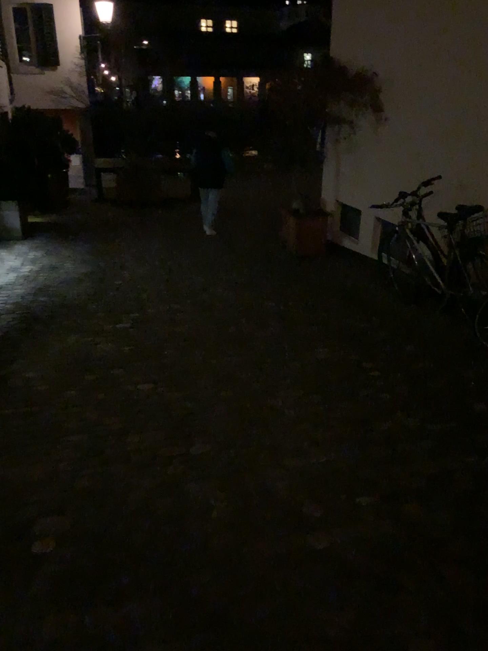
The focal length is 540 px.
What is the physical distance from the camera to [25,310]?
183 inches

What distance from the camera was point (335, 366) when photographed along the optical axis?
360cm

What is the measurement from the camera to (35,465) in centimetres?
240

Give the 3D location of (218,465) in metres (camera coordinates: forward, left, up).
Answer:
(2.43, 0.11, -0.66)

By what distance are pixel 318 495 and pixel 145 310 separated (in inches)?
113

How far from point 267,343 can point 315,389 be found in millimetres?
832

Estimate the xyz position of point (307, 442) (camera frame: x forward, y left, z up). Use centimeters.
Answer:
(265, -32, -61)

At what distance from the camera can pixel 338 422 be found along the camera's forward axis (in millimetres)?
2852

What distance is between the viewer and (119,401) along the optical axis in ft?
9.90

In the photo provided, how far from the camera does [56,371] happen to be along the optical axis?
3.42 meters

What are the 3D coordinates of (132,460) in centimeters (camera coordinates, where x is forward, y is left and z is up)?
(245, 50, -65)

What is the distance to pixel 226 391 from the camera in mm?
3170

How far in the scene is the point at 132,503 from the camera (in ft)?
7.07

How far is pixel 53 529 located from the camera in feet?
6.57

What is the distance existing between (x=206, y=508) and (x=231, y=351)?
1769 mm
